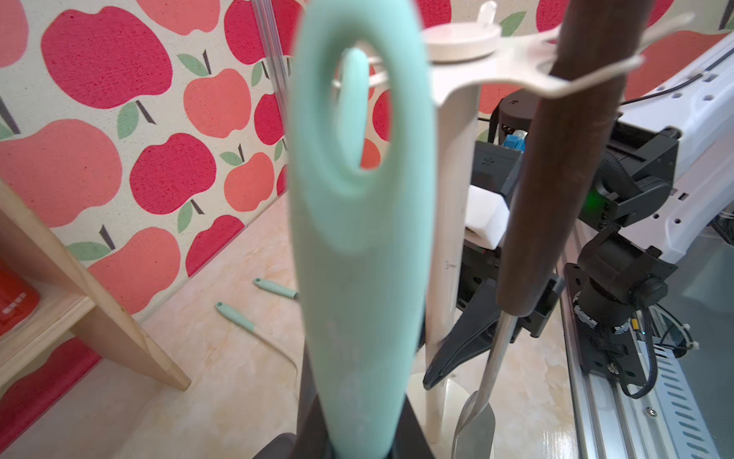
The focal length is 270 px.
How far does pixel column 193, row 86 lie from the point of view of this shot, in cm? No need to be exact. Roughly 57cm.
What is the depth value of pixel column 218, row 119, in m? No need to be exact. About 0.63m from the camera.
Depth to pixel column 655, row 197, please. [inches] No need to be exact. About 9in from the camera.
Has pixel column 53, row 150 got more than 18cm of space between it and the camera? yes
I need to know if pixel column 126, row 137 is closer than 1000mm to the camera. yes
